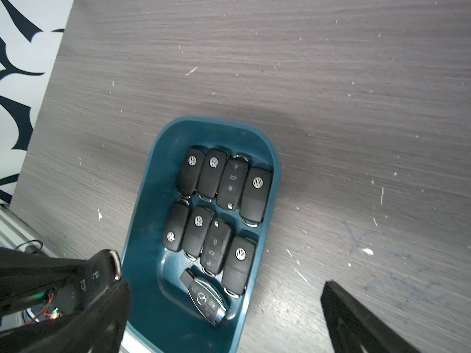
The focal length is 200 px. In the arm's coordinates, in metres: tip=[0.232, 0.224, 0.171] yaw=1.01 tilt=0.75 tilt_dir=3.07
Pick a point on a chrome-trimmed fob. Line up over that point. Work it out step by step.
Chrome-trimmed fob: pixel (207, 302)
Where the gripper would land: (287, 246)
Offset right in the picture: about -0.101 m
Offset up in the picture: about -0.068 m
Picture right, in the arm's axes = (cos(yaw), sin(yaw)) = (cos(1.01), sin(1.01)) = (0.532, 0.847)
Picture up, in the arm's axes = (-sin(yaw), cos(yaw)) = (-0.847, 0.532)
Move = offset right * picture right + offset up * picture up = -0.101 * (0.532, 0.847) + (-0.068) * (-0.847, 0.532) = (0.004, -0.122) m
Target = tip + move = (0.232, 0.224) + (0.004, -0.122) = (0.236, 0.102) m
Distance to move = sqrt(0.004^2 + (-0.122)^2) = 0.122 m
Lined up before moving (within 0.02 m)? 0.122 >= 0.02, so no
